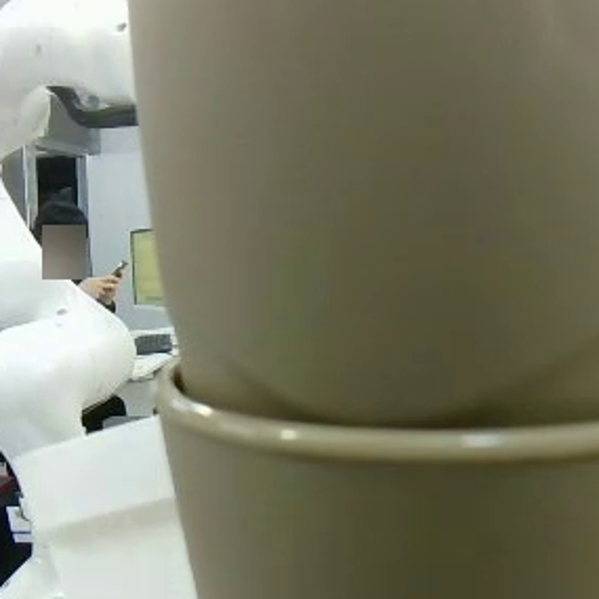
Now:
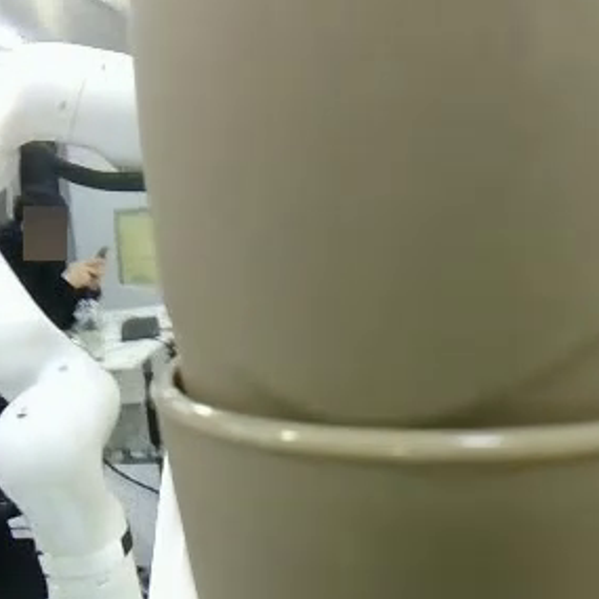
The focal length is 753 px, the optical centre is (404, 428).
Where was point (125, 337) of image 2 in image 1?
[138, 351]
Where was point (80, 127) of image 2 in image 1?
[88, 71]
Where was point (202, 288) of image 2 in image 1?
on the gripper
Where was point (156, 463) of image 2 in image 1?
hidden
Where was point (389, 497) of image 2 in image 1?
moved
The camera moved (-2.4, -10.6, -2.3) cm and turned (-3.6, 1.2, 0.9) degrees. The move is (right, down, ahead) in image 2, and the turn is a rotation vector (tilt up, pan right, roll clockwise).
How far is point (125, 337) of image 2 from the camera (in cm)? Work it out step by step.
Same point in image 1: (138, 351)
Lens distortion: too large to triangulate
Estimated depth: about 270.9 cm
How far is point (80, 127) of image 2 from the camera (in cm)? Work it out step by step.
Same point in image 1: (88, 71)
Lens distortion: too large to triangulate
Estimated depth: about 66.9 cm
